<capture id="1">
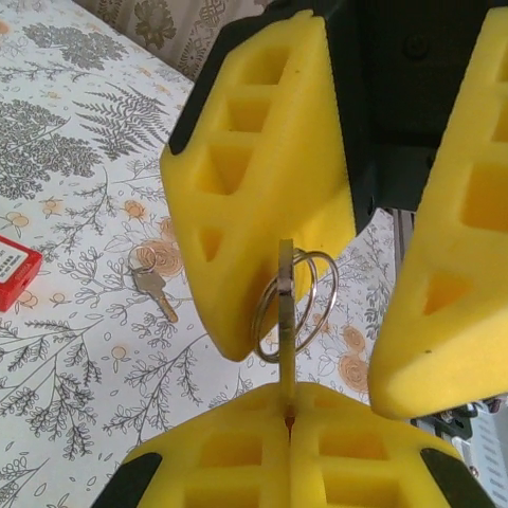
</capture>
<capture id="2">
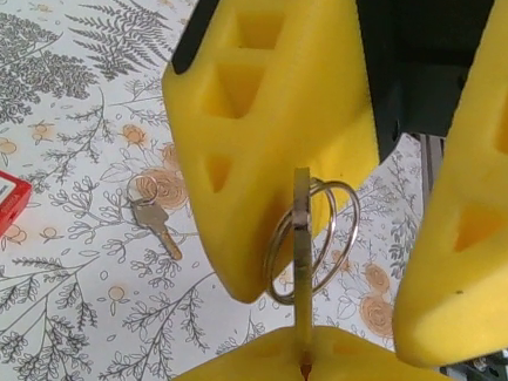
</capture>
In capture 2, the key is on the left.
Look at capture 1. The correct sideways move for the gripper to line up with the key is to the left.
